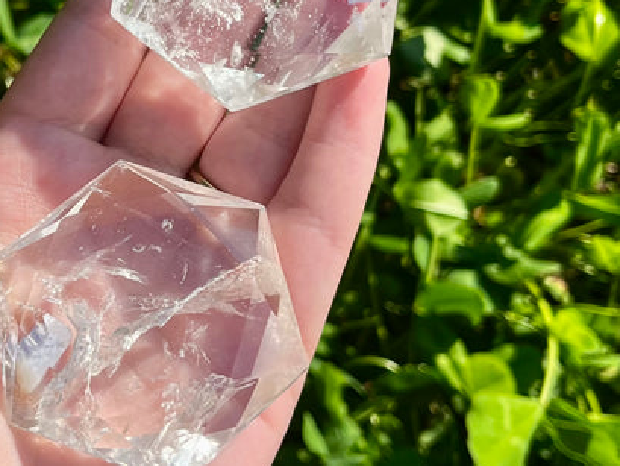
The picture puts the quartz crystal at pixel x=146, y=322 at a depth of 285 mm.
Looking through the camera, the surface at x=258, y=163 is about 293 mm away.
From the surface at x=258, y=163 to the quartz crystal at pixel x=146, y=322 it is 37 mm.
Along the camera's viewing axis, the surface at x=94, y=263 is 287 mm out.
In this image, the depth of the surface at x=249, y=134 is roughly 294 mm.
